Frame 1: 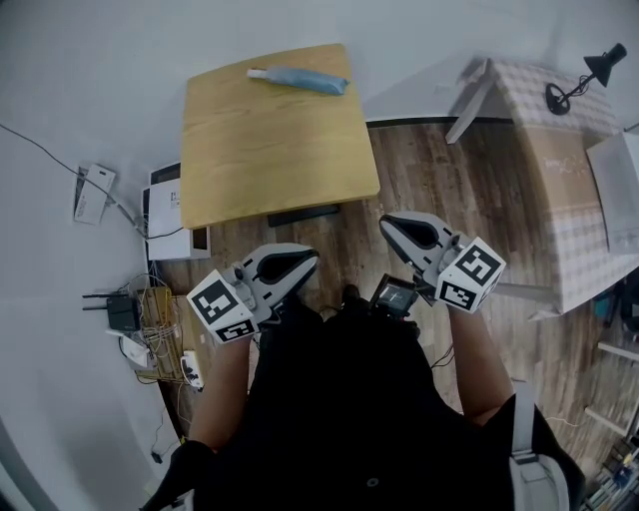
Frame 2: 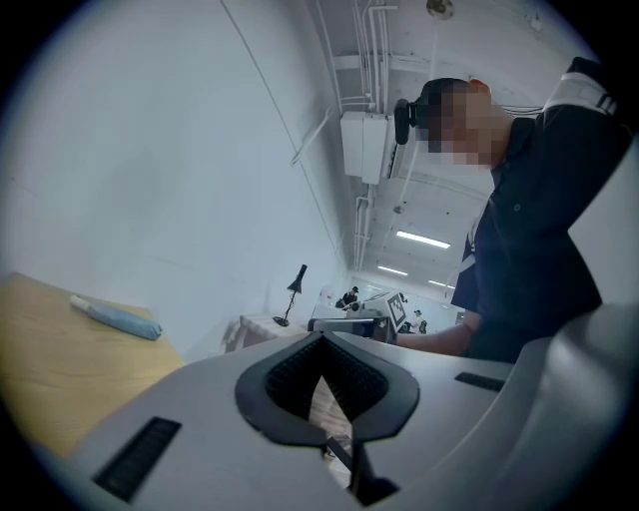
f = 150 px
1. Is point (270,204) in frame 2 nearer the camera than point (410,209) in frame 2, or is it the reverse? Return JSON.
{"estimate": "point (270,204) in frame 2"}
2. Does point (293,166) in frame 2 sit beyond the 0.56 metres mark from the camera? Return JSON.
{"estimate": true}
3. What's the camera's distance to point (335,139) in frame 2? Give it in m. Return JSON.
{"estimate_m": 1.85}
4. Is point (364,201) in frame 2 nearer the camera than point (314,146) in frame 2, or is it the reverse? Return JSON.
{"estimate": "point (314,146) in frame 2"}
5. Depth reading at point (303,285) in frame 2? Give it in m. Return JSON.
{"estimate_m": 2.20}
